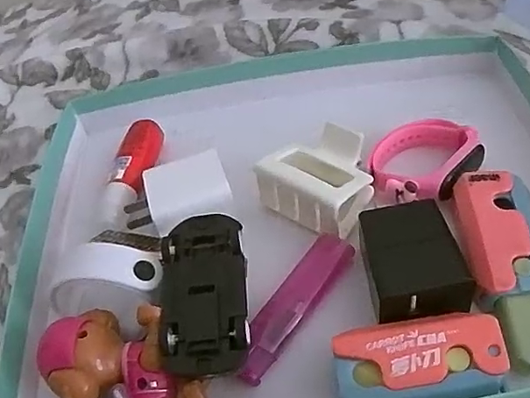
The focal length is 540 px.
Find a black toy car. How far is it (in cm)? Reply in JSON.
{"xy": [201, 253], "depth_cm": 22.6}
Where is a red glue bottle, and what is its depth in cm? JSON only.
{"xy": [138, 151], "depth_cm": 29.8}
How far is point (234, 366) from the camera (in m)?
0.196
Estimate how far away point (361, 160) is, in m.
0.294
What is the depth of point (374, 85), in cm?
33.1
